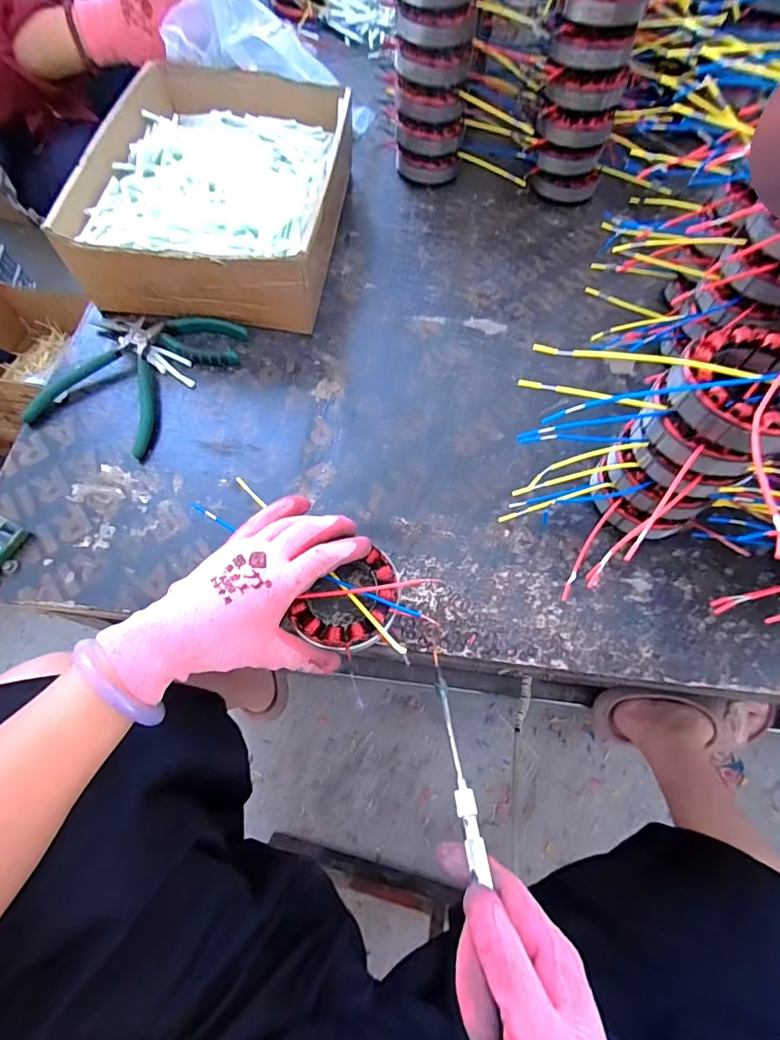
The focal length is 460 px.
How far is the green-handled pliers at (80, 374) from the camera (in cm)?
45.2
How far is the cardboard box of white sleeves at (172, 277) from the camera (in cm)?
53.0
